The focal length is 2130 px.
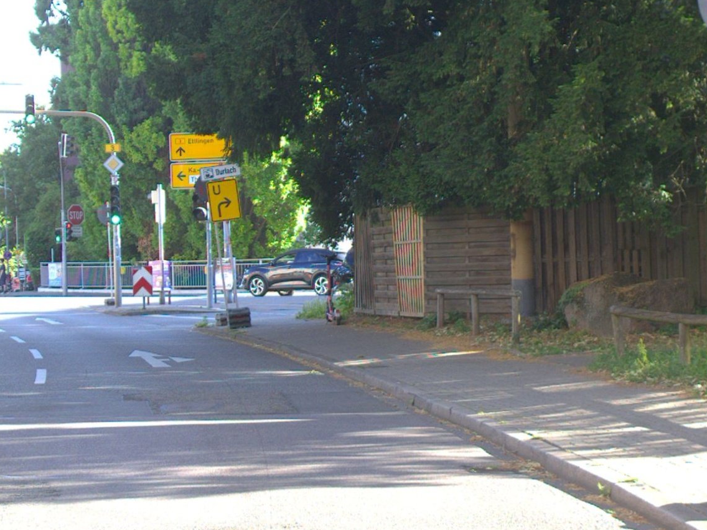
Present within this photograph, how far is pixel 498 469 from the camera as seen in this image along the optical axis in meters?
14.3

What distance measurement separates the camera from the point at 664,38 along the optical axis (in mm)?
27181

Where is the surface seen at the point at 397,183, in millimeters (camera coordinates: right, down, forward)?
(690, -1280, 33502)

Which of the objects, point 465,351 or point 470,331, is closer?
point 465,351

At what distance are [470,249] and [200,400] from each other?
12.2 m

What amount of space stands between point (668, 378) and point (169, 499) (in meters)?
8.34

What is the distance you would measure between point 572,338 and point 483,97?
4.04 m

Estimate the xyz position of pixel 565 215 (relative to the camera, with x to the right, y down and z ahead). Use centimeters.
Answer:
(306, -71, 3086)

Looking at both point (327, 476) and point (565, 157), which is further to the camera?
point (565, 157)

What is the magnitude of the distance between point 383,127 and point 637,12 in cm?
526

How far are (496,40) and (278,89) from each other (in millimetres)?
4345

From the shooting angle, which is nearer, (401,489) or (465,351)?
(401,489)

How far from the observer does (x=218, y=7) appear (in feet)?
120

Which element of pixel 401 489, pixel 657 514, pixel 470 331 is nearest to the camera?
pixel 657 514

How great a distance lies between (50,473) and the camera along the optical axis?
554 inches

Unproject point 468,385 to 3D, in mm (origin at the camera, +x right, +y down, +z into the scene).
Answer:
(1109, 1161, 20600)

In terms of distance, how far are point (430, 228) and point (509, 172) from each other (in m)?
5.22

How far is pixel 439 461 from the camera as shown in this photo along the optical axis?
48.4 ft

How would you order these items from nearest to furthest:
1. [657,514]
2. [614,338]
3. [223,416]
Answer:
[657,514], [223,416], [614,338]

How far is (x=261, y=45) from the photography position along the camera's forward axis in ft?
102

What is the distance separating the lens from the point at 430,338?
28454 mm

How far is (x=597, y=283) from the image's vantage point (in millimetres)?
28172

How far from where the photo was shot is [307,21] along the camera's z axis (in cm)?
3090
